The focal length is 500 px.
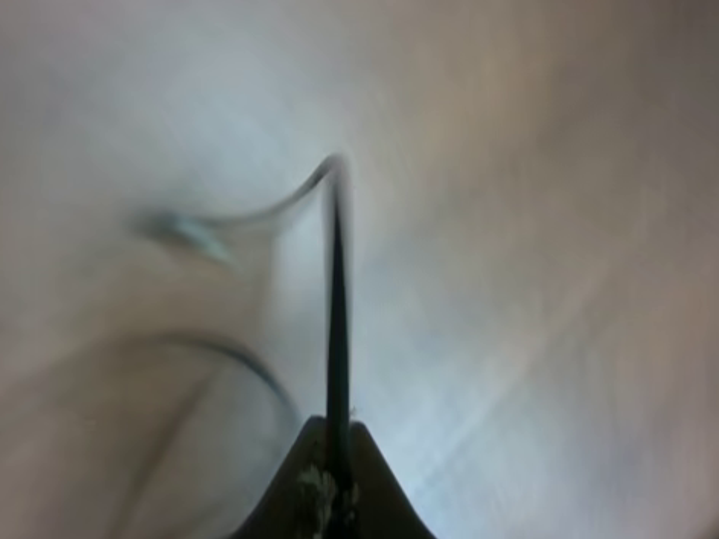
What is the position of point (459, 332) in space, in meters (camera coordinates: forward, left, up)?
(0.300, -0.060, -0.038)

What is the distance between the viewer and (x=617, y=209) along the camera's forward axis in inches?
12.69

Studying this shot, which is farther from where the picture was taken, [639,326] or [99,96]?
[639,326]

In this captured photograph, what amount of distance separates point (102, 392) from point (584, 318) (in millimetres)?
288

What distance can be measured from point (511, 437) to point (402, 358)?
0.289 ft

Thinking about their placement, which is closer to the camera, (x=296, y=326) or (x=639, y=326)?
(x=296, y=326)

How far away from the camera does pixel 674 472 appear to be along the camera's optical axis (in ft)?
1.109

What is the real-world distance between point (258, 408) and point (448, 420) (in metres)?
0.114

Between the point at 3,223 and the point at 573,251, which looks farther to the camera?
the point at 573,251

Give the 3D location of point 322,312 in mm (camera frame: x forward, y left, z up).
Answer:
(282, 21, -25)

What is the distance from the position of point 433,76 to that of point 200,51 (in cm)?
13.2

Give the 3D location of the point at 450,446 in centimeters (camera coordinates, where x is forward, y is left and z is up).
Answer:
(30.1, -5.5, -10.7)

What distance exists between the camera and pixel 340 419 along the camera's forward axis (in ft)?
0.929

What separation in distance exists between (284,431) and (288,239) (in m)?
0.108

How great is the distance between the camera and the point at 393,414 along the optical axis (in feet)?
0.961

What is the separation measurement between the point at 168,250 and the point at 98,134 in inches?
2.74

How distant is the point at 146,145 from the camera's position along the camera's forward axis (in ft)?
0.845

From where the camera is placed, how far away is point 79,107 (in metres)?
0.250

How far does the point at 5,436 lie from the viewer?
0.808 ft

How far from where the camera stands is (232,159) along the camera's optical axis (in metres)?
0.268

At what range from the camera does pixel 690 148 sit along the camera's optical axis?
0.333 meters

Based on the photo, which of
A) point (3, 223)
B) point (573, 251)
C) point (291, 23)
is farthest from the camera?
point (573, 251)

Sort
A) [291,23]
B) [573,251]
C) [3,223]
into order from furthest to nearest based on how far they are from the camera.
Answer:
[573,251] → [291,23] → [3,223]
